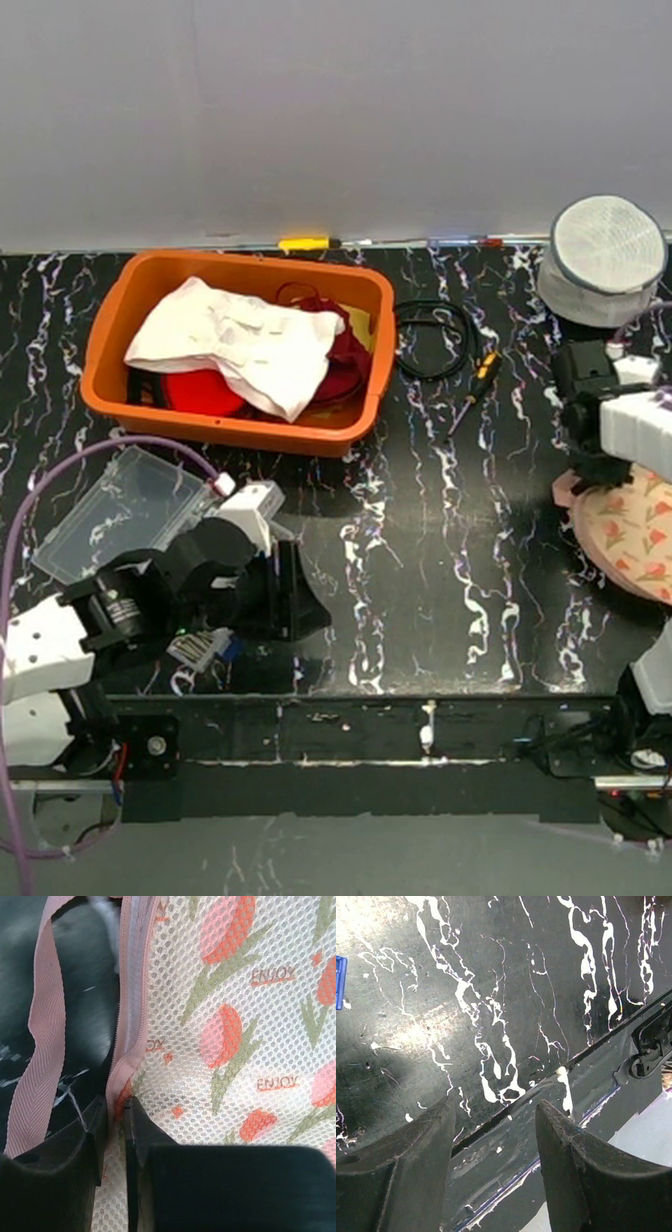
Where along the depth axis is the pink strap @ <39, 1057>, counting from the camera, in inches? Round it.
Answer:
~5 inches.
